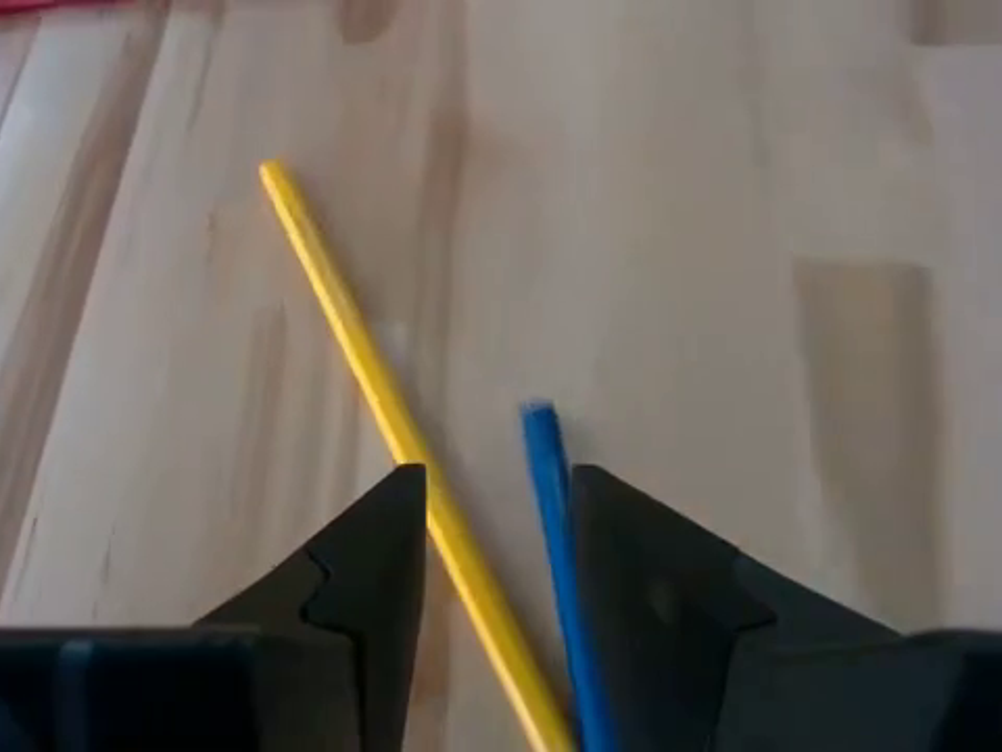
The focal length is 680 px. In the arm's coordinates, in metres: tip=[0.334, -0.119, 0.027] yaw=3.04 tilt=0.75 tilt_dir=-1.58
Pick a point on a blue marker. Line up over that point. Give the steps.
Blue marker: at (554, 537)
Spot straight below the gripper: (511, 546)
Offset right in the image ≈ 0.009 m
Offset up in the image ≈ 0.001 m
Image right, in the arm's axes = (cos(yaw), sin(yaw)) = (cos(3.04), sin(3.04)) = (-0.995, 0.101)
Image up, in the arm's axes = (-sin(yaw), cos(yaw)) = (-0.101, -0.995)
Move = offset right * image right + offset up * image up = 0.009 * (-0.995, 0.101) + 0.001 * (-0.101, -0.995) = (-0.009, 0.000) m
New position = tip + move = (0.334, -0.119) + (-0.009, 0.000) = (0.325, -0.119) m
Length of the move = sqrt((-0.009)^2 + 0.000^2) = 0.009 m
Already lined up (within 0.02 m)? 0.009 < 0.02, so yes
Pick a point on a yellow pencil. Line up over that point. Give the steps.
Yellow pencil: at (399, 427)
Spot straight below the gripper: (511, 546)
Offset right in the image ≈ -0.025 m
Offset up in the image ≈ 0.027 m
Image right, in the arm's axes = (cos(yaw), sin(yaw)) = (cos(3.04), sin(3.04)) = (-0.995, 0.101)
Image up, in the arm's axes = (-sin(yaw), cos(yaw)) = (-0.101, -0.995)
Move = offset right * image right + offset up * image up = -0.025 * (-0.995, 0.101) + 0.027 * (-0.101, -0.995) = (0.022, -0.029) m
New position = tip + move = (0.334, -0.119) + (0.022, -0.029) = (0.356, -0.148) m
Length of the move = sqrt(0.022^2 + (-0.029)^2) = 0.036 m
Already lined up (within 0.02 m)? 0.036 >= 0.02, so no
